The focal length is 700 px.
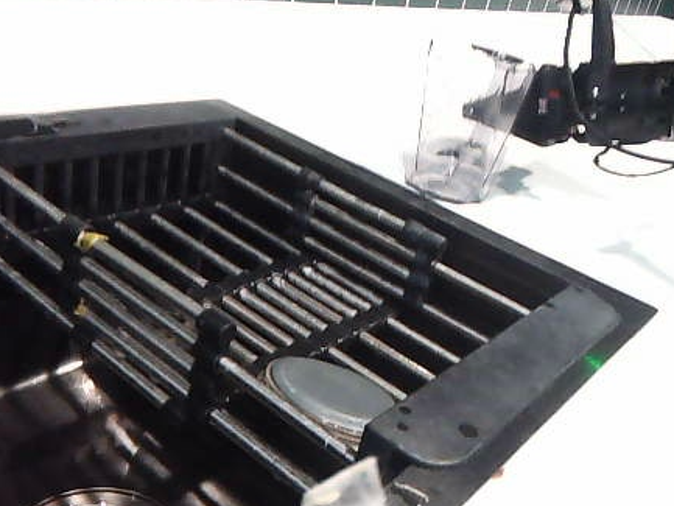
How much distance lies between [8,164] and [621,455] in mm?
384

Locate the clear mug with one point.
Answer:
(467,119)

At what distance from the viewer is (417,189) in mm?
542

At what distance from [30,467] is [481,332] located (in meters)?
0.319

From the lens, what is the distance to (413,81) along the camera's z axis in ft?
2.835

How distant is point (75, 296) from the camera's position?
1.298ft

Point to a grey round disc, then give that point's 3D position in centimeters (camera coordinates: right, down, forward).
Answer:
(329,399), at (-0.4, 7.4, 35.5)

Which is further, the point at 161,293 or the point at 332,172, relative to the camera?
the point at 332,172

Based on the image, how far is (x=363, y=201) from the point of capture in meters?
0.506

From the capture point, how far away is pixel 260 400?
12.43 inches

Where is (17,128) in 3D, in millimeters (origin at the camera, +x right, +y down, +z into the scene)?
(-202, -79, 461)

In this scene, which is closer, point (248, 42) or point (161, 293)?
point (161, 293)

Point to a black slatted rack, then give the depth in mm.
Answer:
(235, 290), 477 mm

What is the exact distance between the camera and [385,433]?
0.266 meters

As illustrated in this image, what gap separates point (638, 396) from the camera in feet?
1.121

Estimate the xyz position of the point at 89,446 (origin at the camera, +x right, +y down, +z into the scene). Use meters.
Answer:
(-0.178, 0.139, 0.510)

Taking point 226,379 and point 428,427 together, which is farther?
point 226,379

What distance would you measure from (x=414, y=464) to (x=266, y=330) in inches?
7.97

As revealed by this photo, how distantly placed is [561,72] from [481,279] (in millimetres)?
179

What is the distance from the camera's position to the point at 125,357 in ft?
1.260
